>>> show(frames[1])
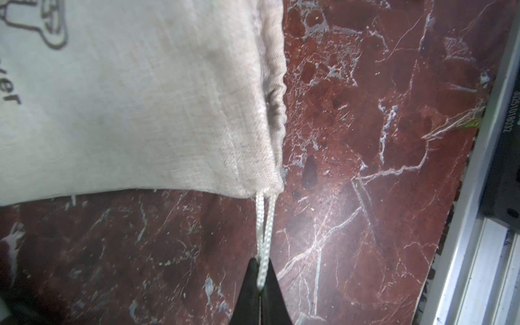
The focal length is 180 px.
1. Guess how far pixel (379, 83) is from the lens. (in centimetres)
about 18 centimetres
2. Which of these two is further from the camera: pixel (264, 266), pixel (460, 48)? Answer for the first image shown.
pixel (460, 48)
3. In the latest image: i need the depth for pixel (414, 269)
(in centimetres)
about 17 centimetres
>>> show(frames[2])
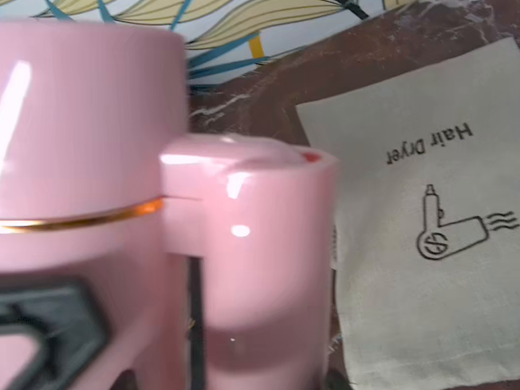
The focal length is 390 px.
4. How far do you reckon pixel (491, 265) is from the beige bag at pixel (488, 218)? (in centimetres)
about 4 centimetres
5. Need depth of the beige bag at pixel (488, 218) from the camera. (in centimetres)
about 32 centimetres
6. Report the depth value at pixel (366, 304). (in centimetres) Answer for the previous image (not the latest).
about 16 centimetres
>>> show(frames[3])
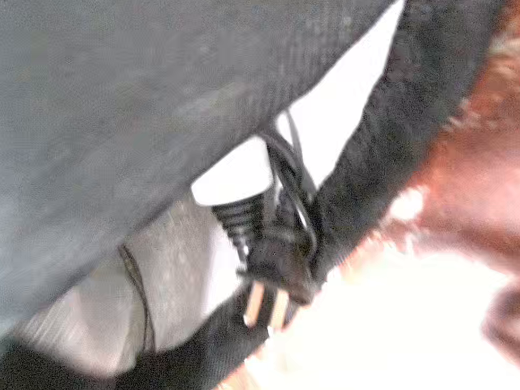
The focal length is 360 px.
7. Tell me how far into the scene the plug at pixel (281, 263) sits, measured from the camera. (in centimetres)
about 14 centimetres
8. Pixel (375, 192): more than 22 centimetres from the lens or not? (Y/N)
N
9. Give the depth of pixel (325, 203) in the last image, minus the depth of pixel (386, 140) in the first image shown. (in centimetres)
-4 centimetres
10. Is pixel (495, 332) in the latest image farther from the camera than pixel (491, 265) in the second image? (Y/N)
N
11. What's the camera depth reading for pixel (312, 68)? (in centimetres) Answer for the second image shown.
about 50 centimetres
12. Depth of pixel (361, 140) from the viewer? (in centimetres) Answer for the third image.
about 12 centimetres
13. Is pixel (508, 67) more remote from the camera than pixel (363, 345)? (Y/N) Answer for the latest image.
N
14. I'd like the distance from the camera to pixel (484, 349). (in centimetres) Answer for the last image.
about 10 centimetres
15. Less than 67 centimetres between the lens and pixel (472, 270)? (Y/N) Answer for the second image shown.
Y
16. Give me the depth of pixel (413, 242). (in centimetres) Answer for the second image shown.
about 35 centimetres
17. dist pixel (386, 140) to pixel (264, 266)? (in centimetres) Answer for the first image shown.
about 17 centimetres
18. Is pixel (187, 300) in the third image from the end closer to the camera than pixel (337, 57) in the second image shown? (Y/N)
Y
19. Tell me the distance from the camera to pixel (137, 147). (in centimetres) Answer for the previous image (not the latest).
about 8 centimetres
